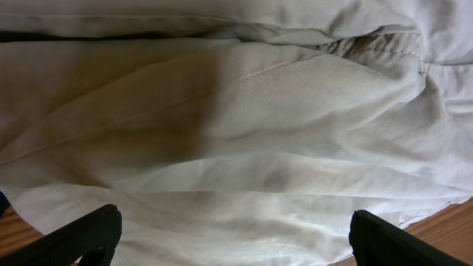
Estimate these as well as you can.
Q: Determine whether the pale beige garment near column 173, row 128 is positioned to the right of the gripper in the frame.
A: No.
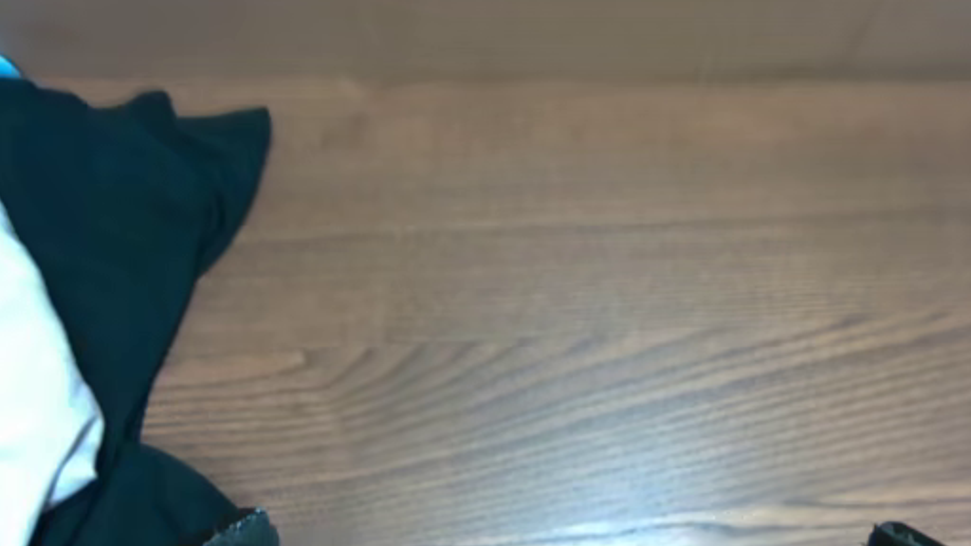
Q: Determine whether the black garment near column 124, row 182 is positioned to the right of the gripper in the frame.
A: No.
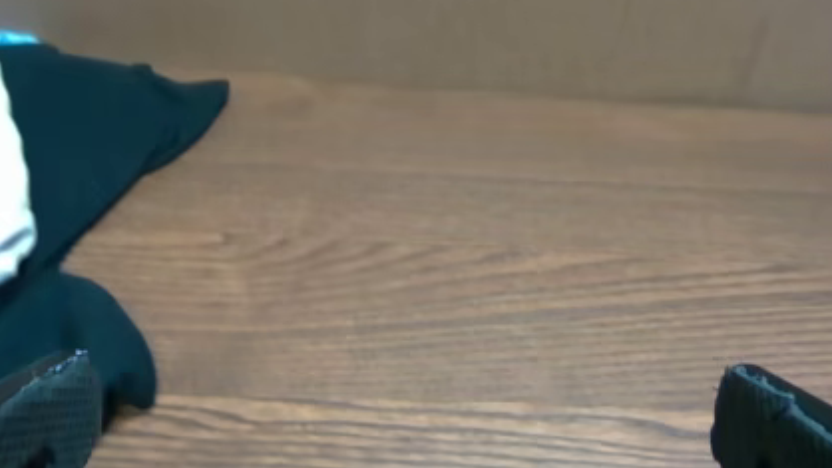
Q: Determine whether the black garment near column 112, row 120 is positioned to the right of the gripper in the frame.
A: No.
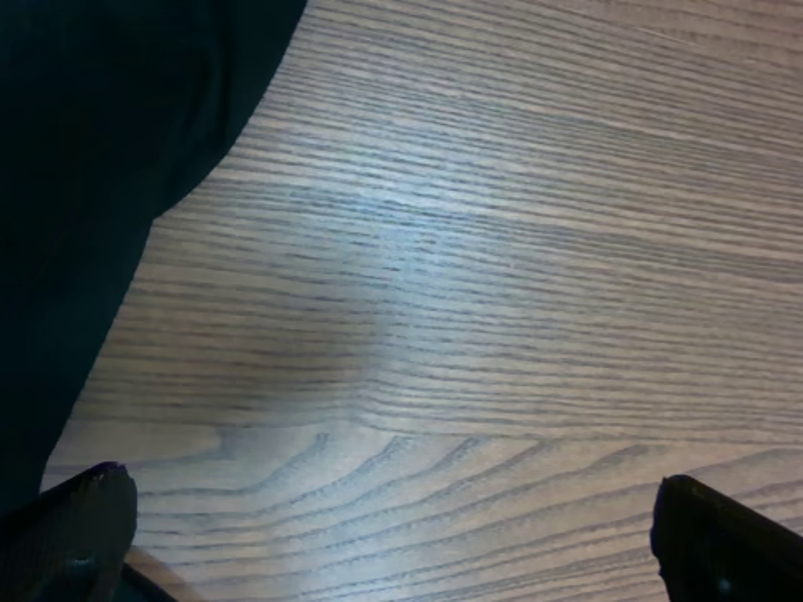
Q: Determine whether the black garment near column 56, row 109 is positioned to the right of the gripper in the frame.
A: No.
